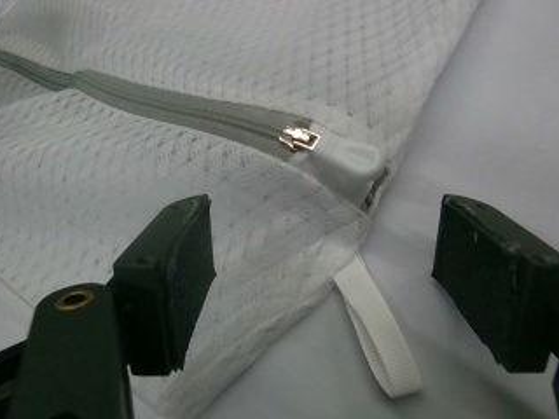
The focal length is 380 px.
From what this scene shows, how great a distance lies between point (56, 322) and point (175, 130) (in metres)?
0.108

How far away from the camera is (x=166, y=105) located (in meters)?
0.168

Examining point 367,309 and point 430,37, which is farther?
point 430,37

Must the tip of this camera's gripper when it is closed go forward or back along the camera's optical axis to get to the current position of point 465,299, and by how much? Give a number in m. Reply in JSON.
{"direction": "back", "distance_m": 0.027}

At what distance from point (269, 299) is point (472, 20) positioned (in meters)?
0.146

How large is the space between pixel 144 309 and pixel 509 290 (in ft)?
0.223

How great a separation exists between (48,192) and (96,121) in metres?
0.040

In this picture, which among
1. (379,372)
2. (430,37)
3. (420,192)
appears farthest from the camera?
(430,37)

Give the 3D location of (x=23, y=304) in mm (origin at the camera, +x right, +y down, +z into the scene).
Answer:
(-89, 33, 136)

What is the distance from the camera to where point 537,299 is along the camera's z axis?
0.219ft

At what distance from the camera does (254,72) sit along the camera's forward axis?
6.41 inches

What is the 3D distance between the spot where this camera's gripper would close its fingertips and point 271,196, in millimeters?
22

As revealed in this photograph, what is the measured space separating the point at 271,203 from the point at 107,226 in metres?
0.068

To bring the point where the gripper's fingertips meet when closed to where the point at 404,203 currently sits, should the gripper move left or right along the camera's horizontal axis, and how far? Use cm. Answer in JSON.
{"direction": "right", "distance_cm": 2.3}

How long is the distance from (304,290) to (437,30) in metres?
0.122

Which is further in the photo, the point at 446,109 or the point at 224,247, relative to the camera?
the point at 446,109

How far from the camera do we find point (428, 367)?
0.094m

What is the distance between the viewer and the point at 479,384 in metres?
0.089

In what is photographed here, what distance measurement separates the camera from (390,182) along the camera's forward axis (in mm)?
117

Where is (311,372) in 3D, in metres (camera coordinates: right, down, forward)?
(0.009, 0.045, 0.103)

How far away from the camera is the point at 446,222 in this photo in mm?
91

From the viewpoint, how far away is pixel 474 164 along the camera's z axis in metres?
0.120

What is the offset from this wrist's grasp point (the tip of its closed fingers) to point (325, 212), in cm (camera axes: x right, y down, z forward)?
(-0.3, -0.8, -0.6)

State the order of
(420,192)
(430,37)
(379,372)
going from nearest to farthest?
(379,372), (420,192), (430,37)

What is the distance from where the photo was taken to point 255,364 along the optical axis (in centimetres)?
10.8

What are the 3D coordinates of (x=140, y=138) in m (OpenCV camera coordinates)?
(-0.059, -0.030, 0.166)

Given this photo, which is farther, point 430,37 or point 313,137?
point 430,37
